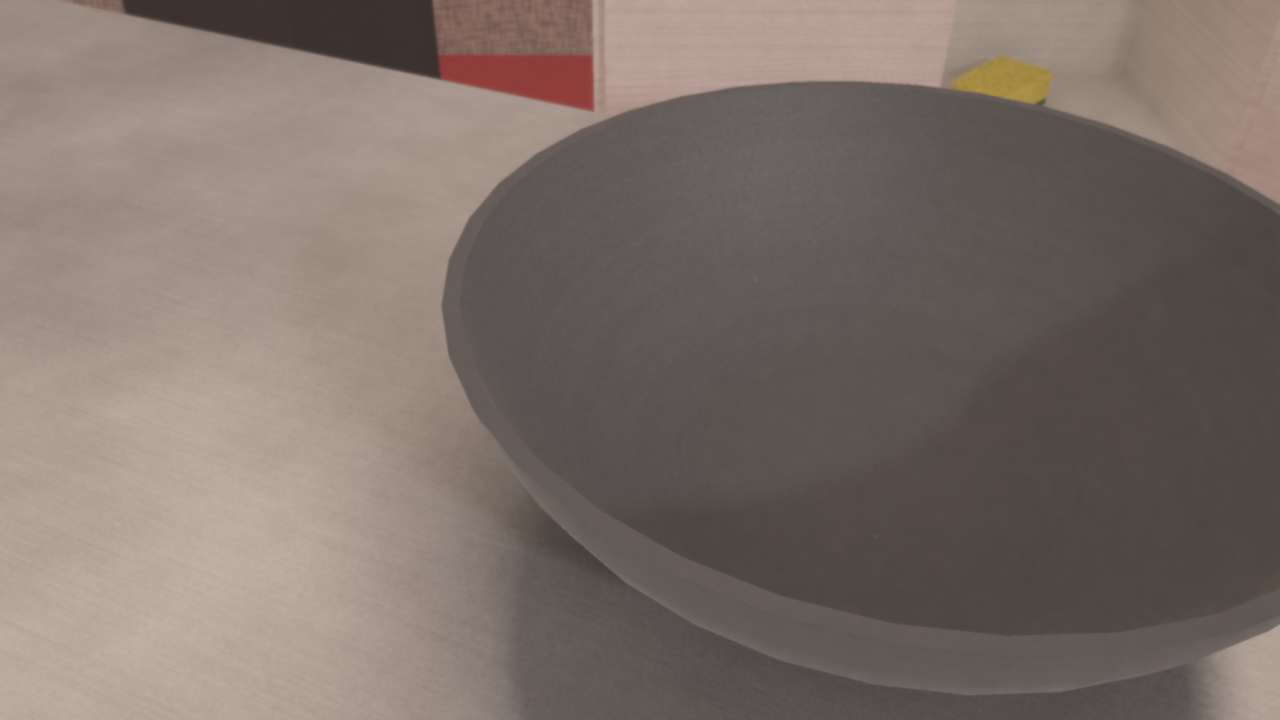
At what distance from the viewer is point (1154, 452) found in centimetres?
21.2

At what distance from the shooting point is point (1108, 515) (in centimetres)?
20.6

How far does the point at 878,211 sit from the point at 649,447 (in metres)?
0.09

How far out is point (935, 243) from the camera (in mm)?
256

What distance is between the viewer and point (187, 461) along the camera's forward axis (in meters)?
0.22

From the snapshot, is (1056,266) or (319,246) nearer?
(1056,266)

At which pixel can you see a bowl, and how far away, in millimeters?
(892, 379), 239 millimeters

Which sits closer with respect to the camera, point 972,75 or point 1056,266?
point 1056,266

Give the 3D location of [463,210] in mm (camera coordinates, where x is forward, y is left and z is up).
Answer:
(301, 48, 40)

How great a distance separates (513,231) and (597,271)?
0.03 m

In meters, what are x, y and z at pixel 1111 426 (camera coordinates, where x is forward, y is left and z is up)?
(0.221, -0.094, -0.013)

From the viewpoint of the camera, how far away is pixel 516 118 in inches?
13.58

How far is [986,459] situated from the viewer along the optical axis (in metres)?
0.22

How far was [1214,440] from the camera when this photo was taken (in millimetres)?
204

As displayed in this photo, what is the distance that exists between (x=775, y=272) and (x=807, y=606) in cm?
13.1

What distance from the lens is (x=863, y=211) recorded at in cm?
25.9

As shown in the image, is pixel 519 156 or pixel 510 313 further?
pixel 519 156

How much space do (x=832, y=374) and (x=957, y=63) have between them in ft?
3.33
